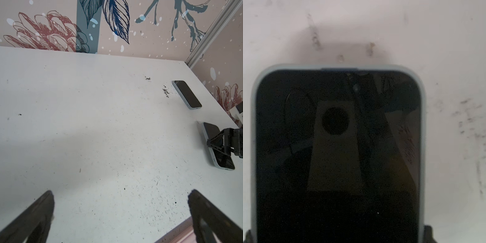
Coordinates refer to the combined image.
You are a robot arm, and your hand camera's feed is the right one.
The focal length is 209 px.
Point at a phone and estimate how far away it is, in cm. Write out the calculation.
Location: (337, 154)
Opposite edges: (253, 190), (422, 191)
Span in the image = sqrt((422 - 253)**2 + (191 - 190)**2) = 169 px
Real span ~ 7.1 cm
Distance = focal length * real span / span in the image = 209 * 7.1 / 169 = 8.8 cm
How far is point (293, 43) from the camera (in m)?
0.120
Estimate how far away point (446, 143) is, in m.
0.120
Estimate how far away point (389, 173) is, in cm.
8.8
